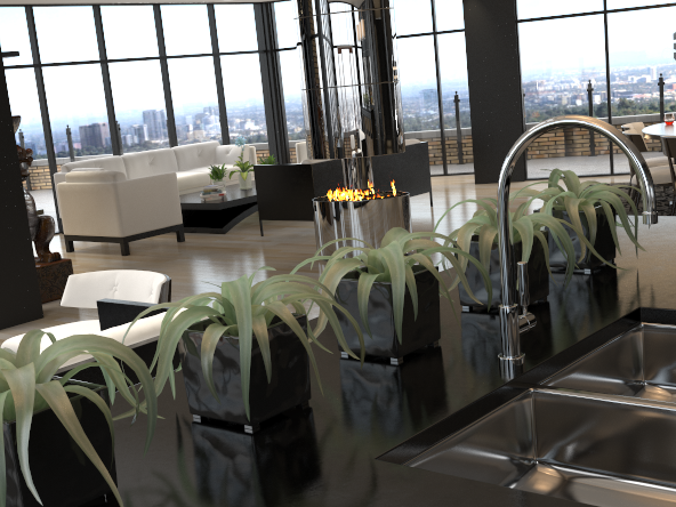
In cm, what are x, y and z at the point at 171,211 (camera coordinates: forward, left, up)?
(1063, 175, 44)

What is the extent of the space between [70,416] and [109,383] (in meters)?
0.28

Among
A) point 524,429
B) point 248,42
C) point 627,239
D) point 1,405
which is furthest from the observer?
point 248,42

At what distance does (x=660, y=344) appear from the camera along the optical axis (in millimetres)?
2013

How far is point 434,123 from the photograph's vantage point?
14658mm

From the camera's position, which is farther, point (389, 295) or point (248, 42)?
point (248, 42)

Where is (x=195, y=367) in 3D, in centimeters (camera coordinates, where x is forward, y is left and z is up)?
(157, 22, -18)

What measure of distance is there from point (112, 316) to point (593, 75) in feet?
32.1

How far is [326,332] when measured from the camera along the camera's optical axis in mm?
2063

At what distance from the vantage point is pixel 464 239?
2.06 meters

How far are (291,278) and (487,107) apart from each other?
466 inches

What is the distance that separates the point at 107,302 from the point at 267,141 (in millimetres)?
11215

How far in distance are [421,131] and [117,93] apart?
14.4ft

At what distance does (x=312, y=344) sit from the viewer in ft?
6.51

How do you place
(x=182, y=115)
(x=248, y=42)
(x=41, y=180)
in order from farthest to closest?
(x=248, y=42) → (x=182, y=115) → (x=41, y=180)

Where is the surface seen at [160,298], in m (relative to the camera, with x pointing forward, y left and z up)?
(4.93, 0.87, -0.22)

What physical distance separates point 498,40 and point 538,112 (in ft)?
3.45

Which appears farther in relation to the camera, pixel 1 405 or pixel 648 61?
pixel 648 61

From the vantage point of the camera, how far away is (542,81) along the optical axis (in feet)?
42.4

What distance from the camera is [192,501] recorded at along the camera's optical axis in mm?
1279

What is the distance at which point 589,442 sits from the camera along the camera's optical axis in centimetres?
164

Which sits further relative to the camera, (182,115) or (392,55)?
(182,115)

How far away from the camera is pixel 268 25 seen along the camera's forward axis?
49.3ft
